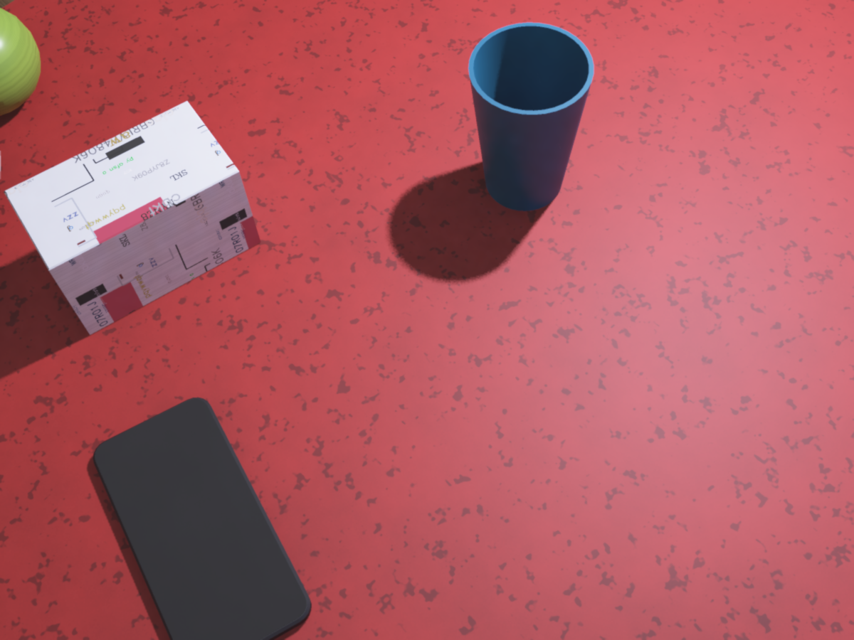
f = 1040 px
The cup at (530, 84) and the phone at (200, 529) sit about 0.352 m from each other.
As far as I can tell, the phone at (200, 529) is 0.596 m from the camera.
Point (5, 127) and point (70, 198) differ in depth, and the closer of them is point (70, 198).
